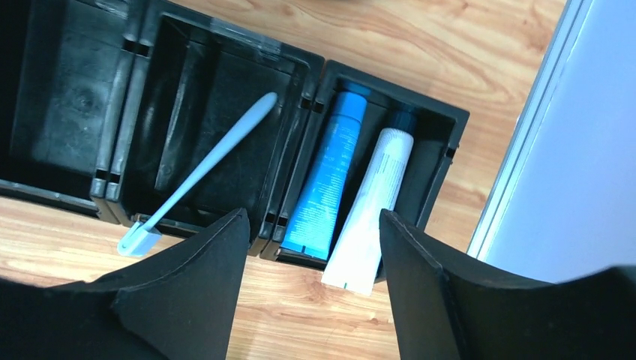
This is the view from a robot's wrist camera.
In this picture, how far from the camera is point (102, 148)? 21.7 cm
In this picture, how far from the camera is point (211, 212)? 31.0 cm
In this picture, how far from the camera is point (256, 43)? 21.6 cm
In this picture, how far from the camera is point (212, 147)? 29.9 cm
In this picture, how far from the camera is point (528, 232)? 37.3 cm
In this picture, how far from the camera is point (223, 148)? 27.7 cm
